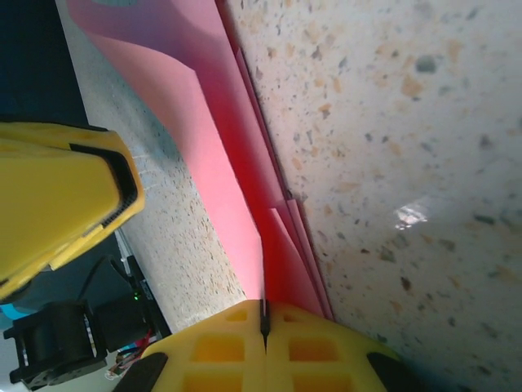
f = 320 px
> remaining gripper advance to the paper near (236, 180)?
That'd be 0.014 meters.
